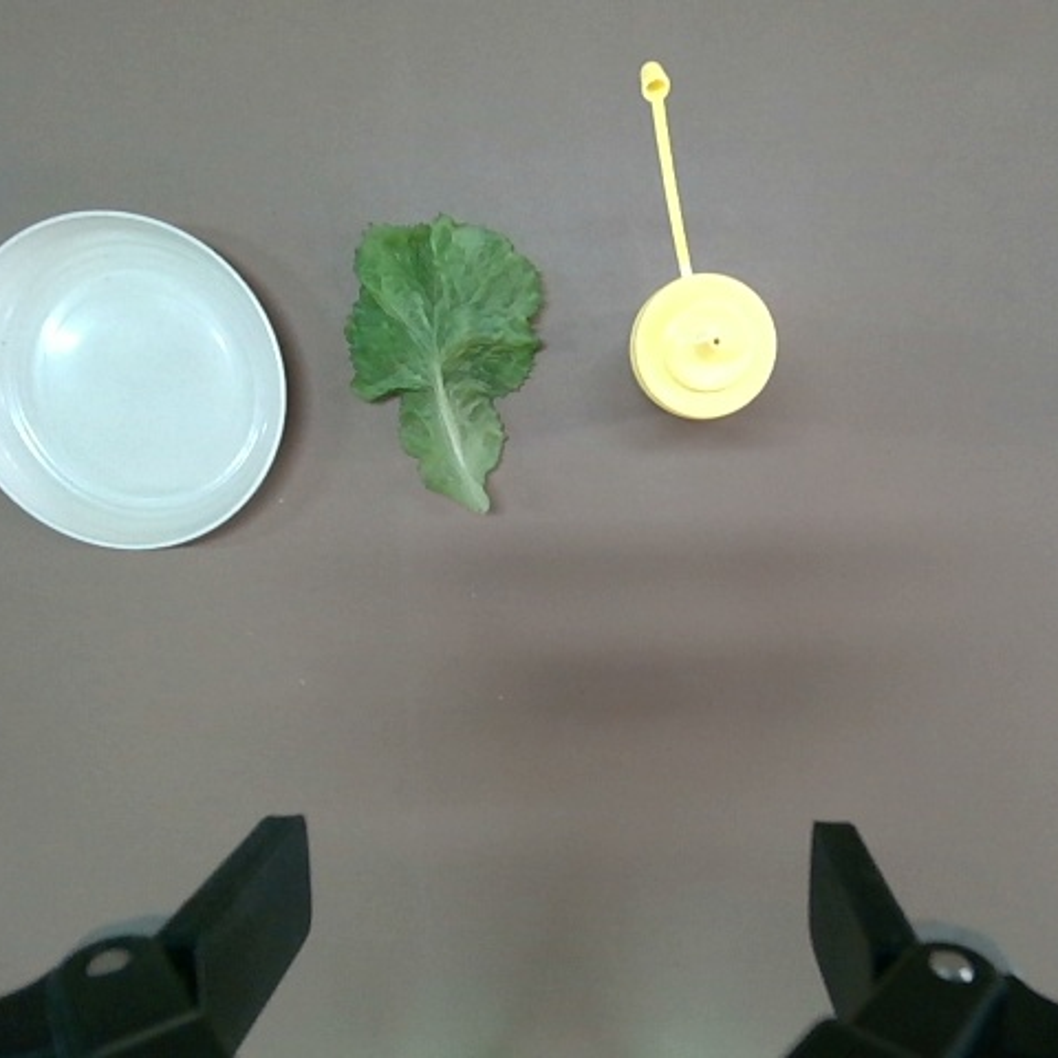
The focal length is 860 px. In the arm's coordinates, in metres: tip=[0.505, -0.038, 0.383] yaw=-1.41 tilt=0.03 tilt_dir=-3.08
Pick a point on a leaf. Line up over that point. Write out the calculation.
Leaf: at (439, 336)
Going straight down, the gripper lands at: (603, 536)
Gap right in the image ~ -0.094 m
Gap up in the image ~ 0.125 m
Image right, in the arm's axes = (cos(yaw), sin(yaw)) = (cos(-1.41), sin(-1.41)) = (0.160, -0.987)
Image up, in the arm's axes = (-sin(yaw), cos(yaw)) = (0.987, 0.160)
Move = gap right * image right + gap up * image up = -0.094 * (0.160, -0.987) + 0.125 * (0.987, 0.160) = (0.108, 0.113) m
Goal = tip + move = (0.505, -0.038) + (0.108, 0.113) = (0.613, 0.075) m
Distance to move = sqrt(0.108**2 + 0.113**2) = 0.156 m
Lined up to begin with (within 0.02 m)? 0.156 >= 0.02, so no
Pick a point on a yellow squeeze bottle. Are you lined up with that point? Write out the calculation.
Yellow squeeze bottle: at (704, 331)
Going straight down, the gripper lands at: (603, 536)
Gap right in the image ~ 0.048 m
Gap up in the image ~ 0.112 m
Image right, in the arm's axes = (cos(yaw), sin(yaw)) = (cos(-1.41), sin(-1.41)) = (0.160, -0.987)
Image up, in the arm's axes = (-sin(yaw), cos(yaw)) = (0.987, 0.160)
Move = gap right * image right + gap up * image up = 0.048 * (0.160, -0.987) + 0.112 * (0.987, 0.160) = (0.118, -0.029) m
Goal = tip + move = (0.505, -0.038) + (0.118, -0.029) = (0.623, -0.067) m
Distance to move = sqrt(0.118**2 + (-0.029)**2) = 0.122 m
Lined up (within 0.02 m)? 0.122 >= 0.02, so no
